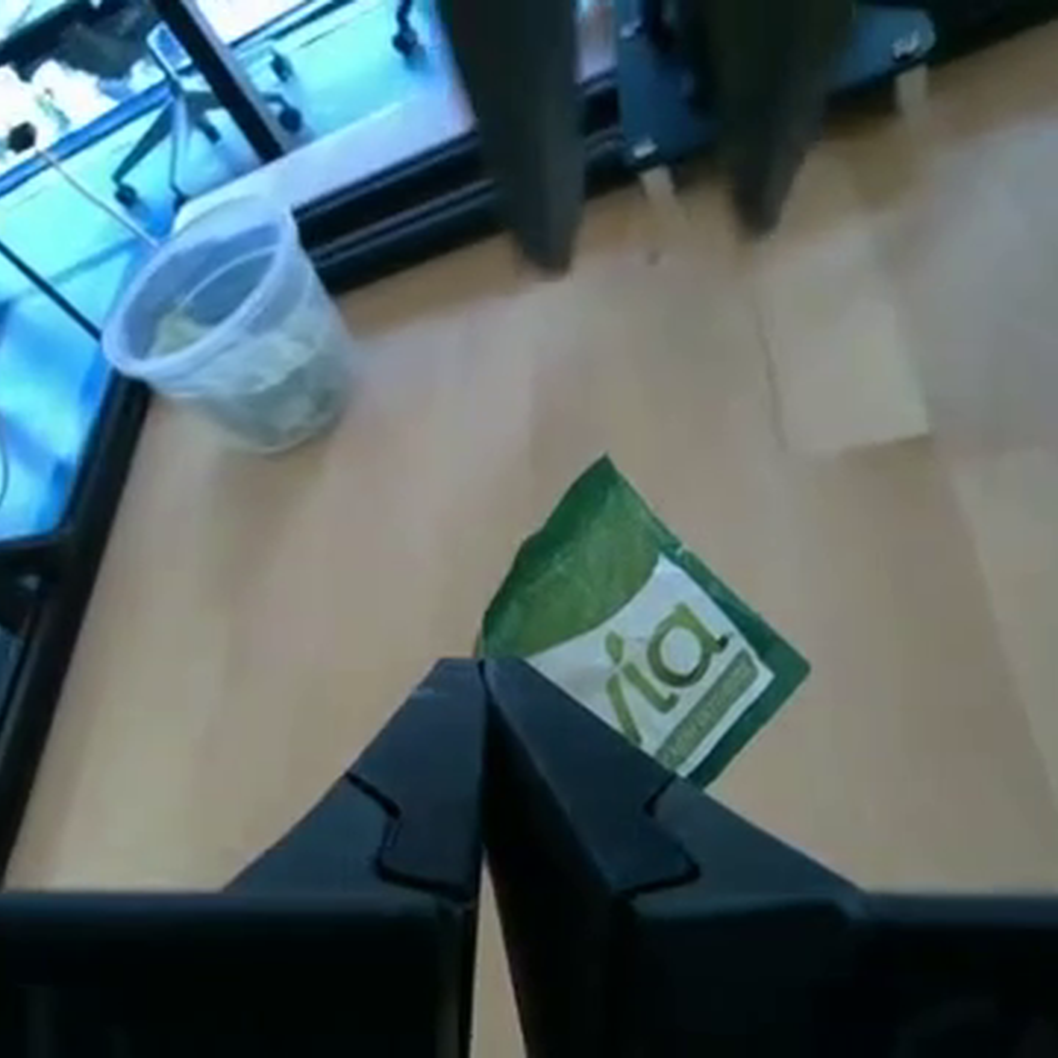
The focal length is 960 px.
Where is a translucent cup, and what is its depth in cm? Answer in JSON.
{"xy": [227, 333], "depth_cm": 40.7}
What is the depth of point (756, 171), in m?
0.11
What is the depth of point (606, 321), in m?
0.41
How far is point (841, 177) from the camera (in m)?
0.39
